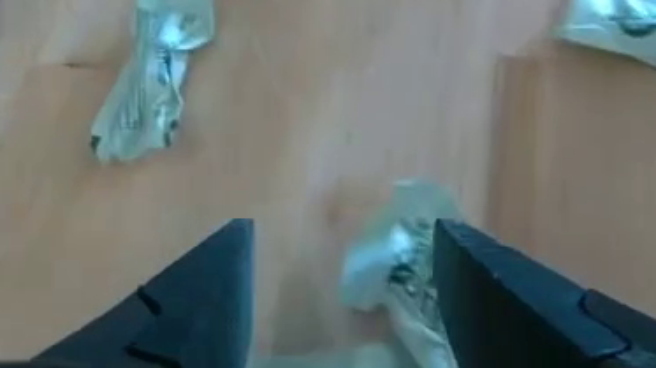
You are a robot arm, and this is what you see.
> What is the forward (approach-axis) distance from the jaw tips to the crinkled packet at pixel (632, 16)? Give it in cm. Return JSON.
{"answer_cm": 4.5}
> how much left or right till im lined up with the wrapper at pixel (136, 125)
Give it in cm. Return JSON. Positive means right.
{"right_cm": -5.2}
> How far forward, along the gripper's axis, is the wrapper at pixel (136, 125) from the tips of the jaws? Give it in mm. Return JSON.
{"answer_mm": 42}
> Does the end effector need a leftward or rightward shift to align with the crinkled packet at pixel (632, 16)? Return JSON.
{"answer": "right"}
